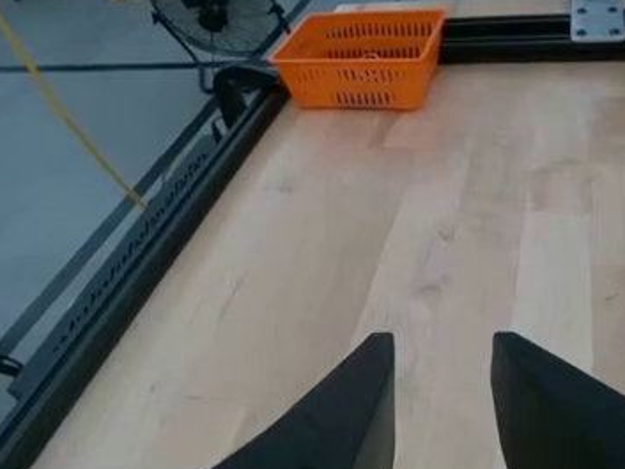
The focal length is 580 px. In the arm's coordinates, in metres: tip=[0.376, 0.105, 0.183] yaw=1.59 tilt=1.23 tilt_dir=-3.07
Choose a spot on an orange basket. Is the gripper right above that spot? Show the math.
Orange basket: at (381, 78)
Spot straight below the gripper: below the image
Error right in the image ≈ -0.034 m
Error up in the image ≈ 0.429 m
Image right, in the arm's axes = (cos(yaw), sin(yaw)) = (cos(1.59), sin(1.59)) = (-0.019, 1.000)
Image up, in the arm's axes = (-sin(yaw), cos(yaw)) = (-1.000, -0.019)
Move = error right × image right + error up × image up = -0.034 × (-0.019, 1.000) + 0.429 × (-1.000, -0.019) = (-0.428, -0.042) m
New position = tip + move = (0.376, 0.105) + (-0.428, -0.042) = (-0.052, 0.063) m
Distance to move = √((-0.428)² + (-0.042)²) = 0.430 m
Lined up (within 0.02 m)? 0.430 ≥ 0.02, so no
